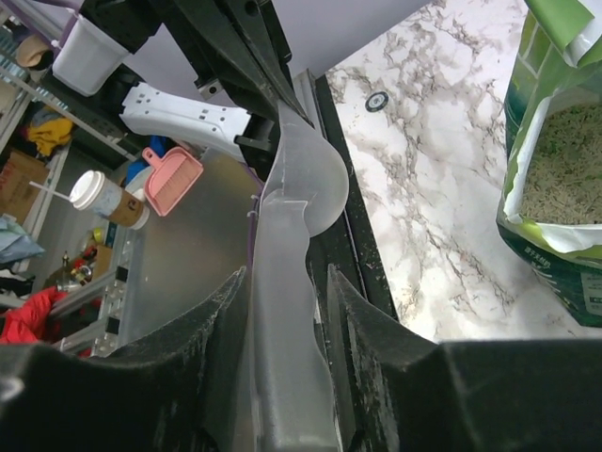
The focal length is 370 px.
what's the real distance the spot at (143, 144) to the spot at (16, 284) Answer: 121.1 cm
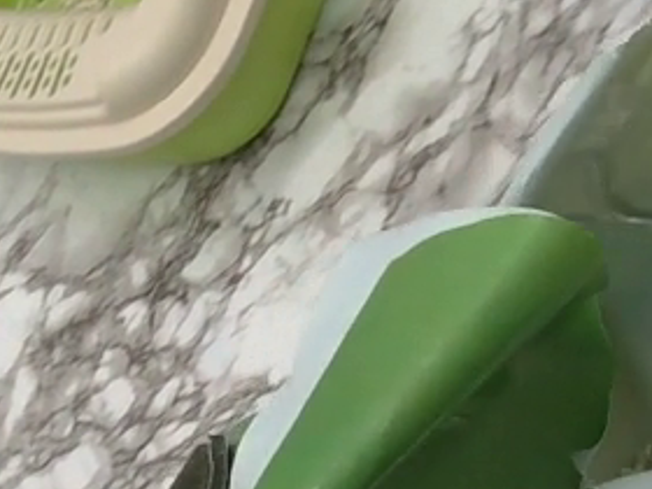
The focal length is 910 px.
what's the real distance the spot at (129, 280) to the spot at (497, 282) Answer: 42.0 cm
